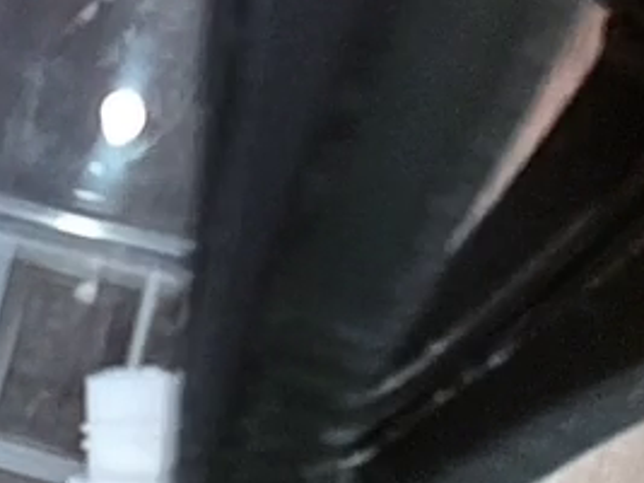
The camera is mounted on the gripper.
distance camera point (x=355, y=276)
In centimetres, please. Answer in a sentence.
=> Point (x=355, y=276) is at a depth of 4.6 centimetres.
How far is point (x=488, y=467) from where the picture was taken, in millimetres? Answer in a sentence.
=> Point (x=488, y=467) lies at roughly 65 millimetres from the camera.
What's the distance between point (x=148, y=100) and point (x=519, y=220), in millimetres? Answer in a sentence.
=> Point (x=148, y=100) and point (x=519, y=220) sit about 78 millimetres from each other.
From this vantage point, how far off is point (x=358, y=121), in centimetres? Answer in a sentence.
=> The z-distance from the camera to point (x=358, y=121) is 3.9 centimetres.
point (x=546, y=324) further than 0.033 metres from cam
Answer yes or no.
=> yes
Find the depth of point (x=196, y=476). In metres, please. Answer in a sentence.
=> The range from the camera to point (x=196, y=476) is 0.062 metres.
